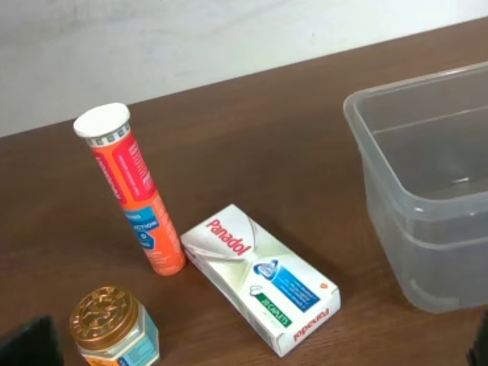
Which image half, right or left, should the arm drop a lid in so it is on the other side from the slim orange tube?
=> right
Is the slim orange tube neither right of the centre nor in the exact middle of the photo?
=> yes
